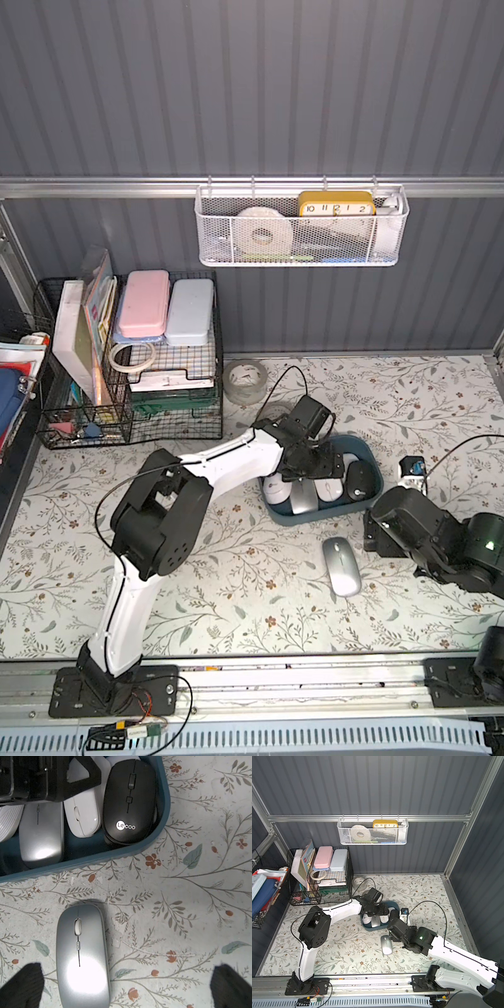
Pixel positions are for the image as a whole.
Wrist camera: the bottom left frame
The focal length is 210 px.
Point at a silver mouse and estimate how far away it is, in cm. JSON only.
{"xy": [82, 960], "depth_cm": 22.3}
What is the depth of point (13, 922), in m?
0.27
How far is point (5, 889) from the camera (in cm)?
27.7
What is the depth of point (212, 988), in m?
0.10
